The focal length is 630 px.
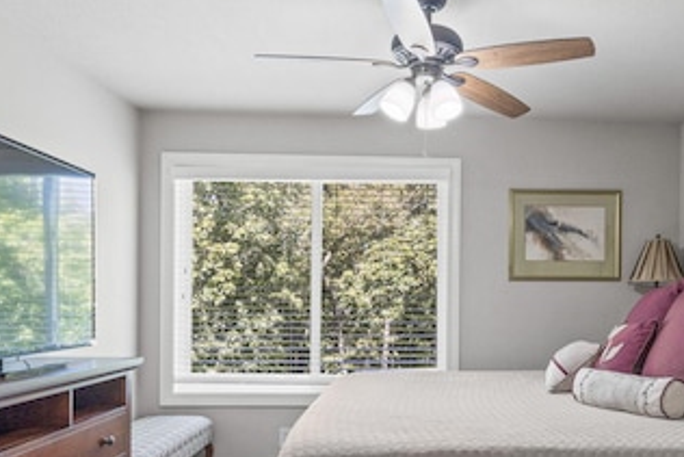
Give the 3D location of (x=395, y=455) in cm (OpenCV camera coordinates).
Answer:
(15, 64, 172)

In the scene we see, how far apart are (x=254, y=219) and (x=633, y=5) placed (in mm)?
2662

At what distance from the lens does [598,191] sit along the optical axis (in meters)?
4.04

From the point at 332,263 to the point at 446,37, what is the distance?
6.85ft

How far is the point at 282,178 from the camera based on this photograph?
4.27 m

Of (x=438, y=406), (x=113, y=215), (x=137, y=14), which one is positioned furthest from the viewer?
(x=113, y=215)

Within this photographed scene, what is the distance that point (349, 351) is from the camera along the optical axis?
420cm

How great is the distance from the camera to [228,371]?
426 cm

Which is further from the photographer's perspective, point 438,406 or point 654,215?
point 654,215

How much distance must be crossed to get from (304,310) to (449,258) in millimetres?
1027

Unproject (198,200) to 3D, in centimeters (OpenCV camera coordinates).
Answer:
(-92, -17, 438)

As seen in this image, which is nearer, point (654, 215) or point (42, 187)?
point (42, 187)

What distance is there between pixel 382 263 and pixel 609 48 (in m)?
1.95

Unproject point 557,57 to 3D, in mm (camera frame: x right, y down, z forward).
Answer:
(823, -640, 2368)

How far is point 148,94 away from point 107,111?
0.25 metres

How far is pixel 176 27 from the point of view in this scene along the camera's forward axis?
2.98 m

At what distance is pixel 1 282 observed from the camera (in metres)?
2.37

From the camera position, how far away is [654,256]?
3.69m

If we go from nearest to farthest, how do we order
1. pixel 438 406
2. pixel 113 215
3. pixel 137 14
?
pixel 438 406, pixel 137 14, pixel 113 215

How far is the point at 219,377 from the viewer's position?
4270mm

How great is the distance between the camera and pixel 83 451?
246 centimetres

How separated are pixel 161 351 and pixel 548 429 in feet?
9.63

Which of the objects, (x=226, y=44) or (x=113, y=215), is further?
(x=113, y=215)
